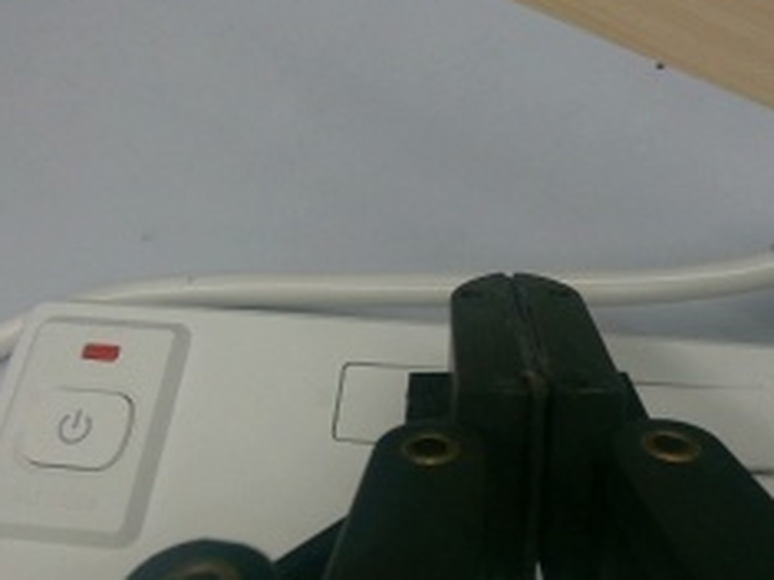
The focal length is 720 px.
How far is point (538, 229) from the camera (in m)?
0.165
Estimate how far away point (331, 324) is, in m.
0.128
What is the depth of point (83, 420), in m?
0.121
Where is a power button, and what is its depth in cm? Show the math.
Pixel: (77, 416)
Edges: (26, 424), (128, 434)
Size in the image = sqrt((128 - 26)^2 + (434 - 424)^2) = 102 px
Physical size: about 1.8 cm
Distance = focal length * physical size / size in the image = 720 * 1.8 / 102 = 12.7 cm
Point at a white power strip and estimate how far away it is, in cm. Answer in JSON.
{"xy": [189, 420], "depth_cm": 12.2}
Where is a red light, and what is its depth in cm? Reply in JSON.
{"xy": [100, 350], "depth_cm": 12.7}
